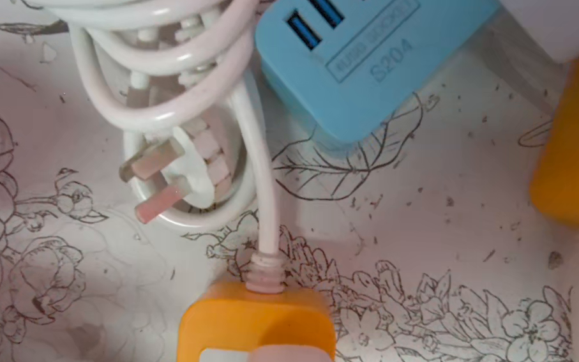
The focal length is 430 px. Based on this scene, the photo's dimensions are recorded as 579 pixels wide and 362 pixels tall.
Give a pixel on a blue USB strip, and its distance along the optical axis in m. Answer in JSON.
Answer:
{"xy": [360, 34], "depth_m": 0.138}

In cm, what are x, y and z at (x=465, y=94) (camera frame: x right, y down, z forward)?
(6.6, -3.0, 16.6)

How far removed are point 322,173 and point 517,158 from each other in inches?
2.88

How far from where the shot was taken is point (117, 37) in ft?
0.452

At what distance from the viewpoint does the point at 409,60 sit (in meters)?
0.137

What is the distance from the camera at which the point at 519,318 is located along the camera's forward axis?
0.515 feet

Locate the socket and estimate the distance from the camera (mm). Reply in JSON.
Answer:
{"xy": [189, 359], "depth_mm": 124}

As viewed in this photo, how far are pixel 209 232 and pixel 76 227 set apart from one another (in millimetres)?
52

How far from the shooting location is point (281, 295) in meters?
0.141

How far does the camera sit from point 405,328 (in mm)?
158

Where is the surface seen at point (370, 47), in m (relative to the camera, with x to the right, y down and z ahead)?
(0.025, -0.038, 0.138)

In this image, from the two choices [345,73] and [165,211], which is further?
[165,211]

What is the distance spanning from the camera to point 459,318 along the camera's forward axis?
158mm

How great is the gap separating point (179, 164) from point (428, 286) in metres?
0.100

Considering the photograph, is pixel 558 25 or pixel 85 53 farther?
pixel 85 53

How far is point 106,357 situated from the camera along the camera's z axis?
16.1 centimetres

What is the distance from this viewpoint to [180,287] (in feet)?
0.534

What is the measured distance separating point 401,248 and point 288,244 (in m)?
0.042
